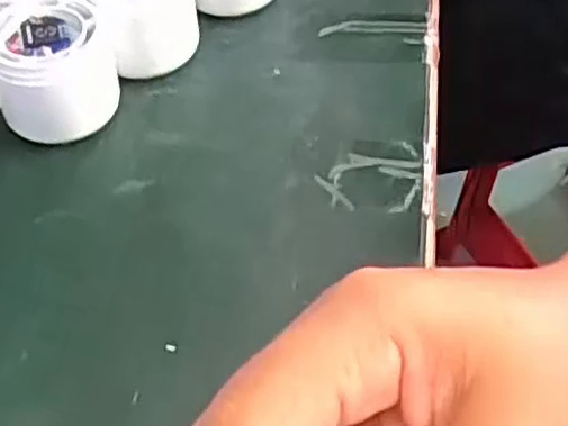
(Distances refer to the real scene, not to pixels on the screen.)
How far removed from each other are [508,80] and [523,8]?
6.9cm

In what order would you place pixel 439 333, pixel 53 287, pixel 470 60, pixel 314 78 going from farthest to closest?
pixel 470 60, pixel 314 78, pixel 53 287, pixel 439 333

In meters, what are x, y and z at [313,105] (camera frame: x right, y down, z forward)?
(0.015, -0.054, 0.392)

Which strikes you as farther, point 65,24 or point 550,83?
point 550,83

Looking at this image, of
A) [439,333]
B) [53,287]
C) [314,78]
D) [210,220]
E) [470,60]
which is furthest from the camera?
[470,60]

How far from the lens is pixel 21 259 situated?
32.5 centimetres

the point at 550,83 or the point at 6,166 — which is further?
the point at 550,83

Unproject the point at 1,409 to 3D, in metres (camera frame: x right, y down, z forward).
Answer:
(-0.102, 0.070, 0.292)

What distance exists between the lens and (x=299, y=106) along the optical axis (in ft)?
1.290

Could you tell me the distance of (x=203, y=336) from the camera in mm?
314

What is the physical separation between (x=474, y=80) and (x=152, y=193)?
473 mm

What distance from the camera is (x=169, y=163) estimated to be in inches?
14.46

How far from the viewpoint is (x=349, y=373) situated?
6.85 inches

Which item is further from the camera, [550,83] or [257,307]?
[550,83]

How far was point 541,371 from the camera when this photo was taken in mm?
182

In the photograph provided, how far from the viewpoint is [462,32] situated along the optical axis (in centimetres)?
72.7

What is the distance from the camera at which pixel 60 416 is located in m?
0.291

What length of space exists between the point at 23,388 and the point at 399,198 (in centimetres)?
17.1

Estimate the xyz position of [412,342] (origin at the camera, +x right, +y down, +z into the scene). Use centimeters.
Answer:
(2.8, 2.8, 17.9)

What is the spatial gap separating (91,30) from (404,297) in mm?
239

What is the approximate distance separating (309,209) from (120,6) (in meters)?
0.132

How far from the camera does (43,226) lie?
1.109ft

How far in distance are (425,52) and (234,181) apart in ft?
0.427
